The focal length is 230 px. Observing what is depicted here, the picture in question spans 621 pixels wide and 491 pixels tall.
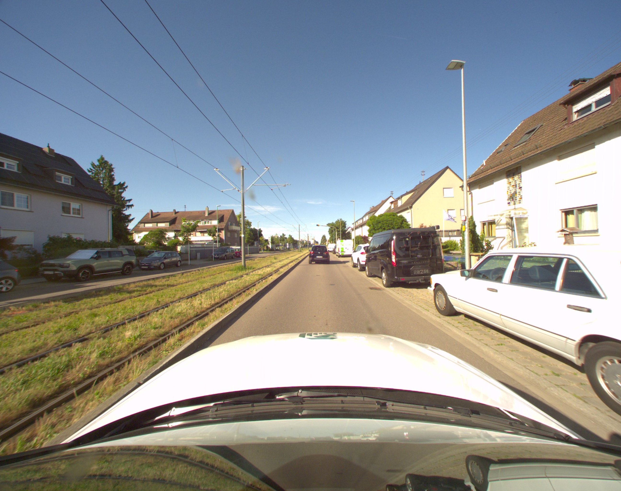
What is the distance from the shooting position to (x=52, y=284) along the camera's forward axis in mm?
11917

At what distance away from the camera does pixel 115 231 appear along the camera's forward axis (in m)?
33.0

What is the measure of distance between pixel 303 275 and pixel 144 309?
7.27 metres

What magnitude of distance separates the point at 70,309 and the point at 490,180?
2215 centimetres

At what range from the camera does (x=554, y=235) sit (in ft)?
39.2

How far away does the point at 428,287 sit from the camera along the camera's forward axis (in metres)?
5.63

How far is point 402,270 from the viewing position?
25.4 feet

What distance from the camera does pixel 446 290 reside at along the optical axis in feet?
15.7

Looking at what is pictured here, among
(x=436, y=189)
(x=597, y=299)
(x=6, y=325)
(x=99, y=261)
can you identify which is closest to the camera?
(x=597, y=299)

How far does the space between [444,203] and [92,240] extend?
39.4 m

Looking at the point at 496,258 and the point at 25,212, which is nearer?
the point at 496,258

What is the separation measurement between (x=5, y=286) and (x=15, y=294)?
27.5 inches

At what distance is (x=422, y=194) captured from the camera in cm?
2913

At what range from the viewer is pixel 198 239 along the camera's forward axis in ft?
187

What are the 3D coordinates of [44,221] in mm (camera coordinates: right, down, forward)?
(-22575, -1857, 19387)

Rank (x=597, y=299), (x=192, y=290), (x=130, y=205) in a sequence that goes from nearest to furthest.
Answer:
(x=597, y=299), (x=192, y=290), (x=130, y=205)

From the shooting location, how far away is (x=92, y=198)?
2323cm

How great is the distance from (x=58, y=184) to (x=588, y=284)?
105 ft

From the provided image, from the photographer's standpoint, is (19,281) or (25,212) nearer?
(19,281)

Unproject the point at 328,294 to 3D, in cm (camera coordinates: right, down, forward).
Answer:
(43, 159, 741)

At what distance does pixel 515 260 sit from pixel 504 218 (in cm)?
1529

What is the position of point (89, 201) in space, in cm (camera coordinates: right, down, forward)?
(-2211, -413, 2283)

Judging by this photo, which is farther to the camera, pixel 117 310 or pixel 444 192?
pixel 444 192
